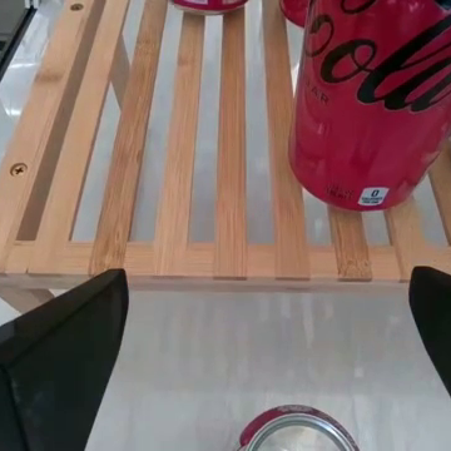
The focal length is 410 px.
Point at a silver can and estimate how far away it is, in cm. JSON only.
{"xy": [291, 427], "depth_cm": 18.8}
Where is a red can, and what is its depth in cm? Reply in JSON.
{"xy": [400, 57], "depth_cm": 11.6}
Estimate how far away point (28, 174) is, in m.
0.200
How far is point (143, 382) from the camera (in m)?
0.309
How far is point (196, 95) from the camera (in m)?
0.229
